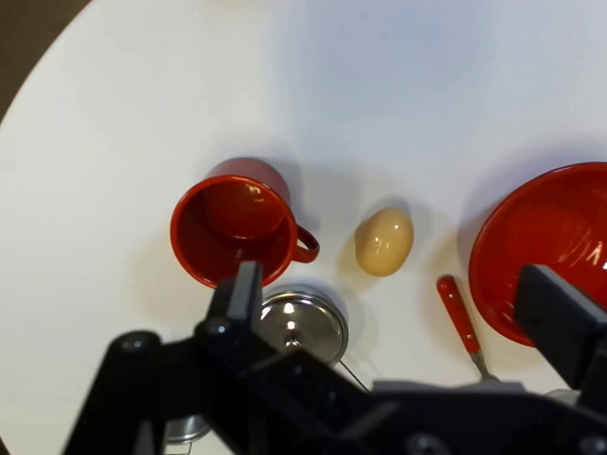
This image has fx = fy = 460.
Q1. Can you tell how far the surface at (458, 116) is from the camera?
A1. 38.2 centimeters

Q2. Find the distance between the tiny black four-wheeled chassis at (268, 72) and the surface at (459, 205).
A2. not in the image

Q3. Looking at this photo, what's the depth of the surface at (537, 84)?
A3. 37.2 centimeters

